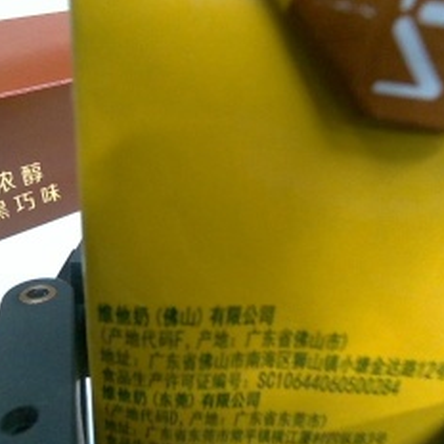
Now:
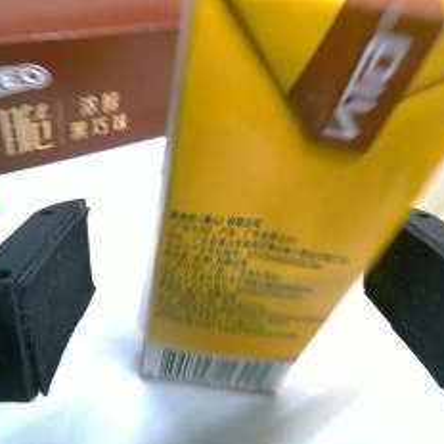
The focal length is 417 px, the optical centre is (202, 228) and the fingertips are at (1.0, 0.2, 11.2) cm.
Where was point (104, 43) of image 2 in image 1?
[9, 107]
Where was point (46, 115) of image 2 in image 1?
out of view
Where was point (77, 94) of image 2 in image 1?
out of view
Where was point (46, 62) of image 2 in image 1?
out of view
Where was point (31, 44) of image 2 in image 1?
out of view
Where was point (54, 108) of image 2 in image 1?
out of view
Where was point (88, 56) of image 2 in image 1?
out of view
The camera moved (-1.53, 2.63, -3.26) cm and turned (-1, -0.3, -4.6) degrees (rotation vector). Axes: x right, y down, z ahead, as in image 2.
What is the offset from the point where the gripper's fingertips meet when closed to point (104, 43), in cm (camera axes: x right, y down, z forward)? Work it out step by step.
Same point in image 1: (9, 107)
Lens distortion: small
Corrected for the turn = (9, 107) rotated by (1, 0.3, 4.6) degrees = (21, 84)
Disparity in x = 21 − 104 = -83 px
Pixels from centre = 21 − 202 = -181 px
Depth = (focal length × move right − pixels from centre × move ahead) / disparity = (417 × (-1.53) − (-181) × (-3.26)) / (-83) = (-638.01 − 590.06) / (-83) = -1228.07 / (-83) = 14.8 cm
Right of the camera = (x − centre x) × depth / focal length = (104 − 202) × 14.8 / 417 = -3.5 cm
Down from the camera = (y − centre y) × depth / focal length = (43 − 228) × 14.8 / 417 = -6.6 cm
Offset = (right, down, depth) − fingertips = (-3.5, -6.6, 14.8) − (1.0, 0.2, 11.2) = (-4.5, -6.8, 3.6) cm
If I closed now, would that point be between the fingertips? no
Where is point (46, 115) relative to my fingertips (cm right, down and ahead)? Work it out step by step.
Same point in image 1: out of view, so can't triangulate
Estimated depth ≈ 15.5 cm
Right of the camera = (x − centre x) × depth / focal length = (46 − 202) × 15.5 / 417 = -5.8 cm
Down from the camera = (y − centre y) × depth / focal length = (115 − 228) × 15.5 / 417 = -4.2 cm
Offset = (right, down, depth) − fingertips = (-5.8, -4.2, 15.5) − (1.0, 0.2, 11.2) = (-6.8, -4.4, 4.3) cm
If I closed now, would that point be between the fingertips? no
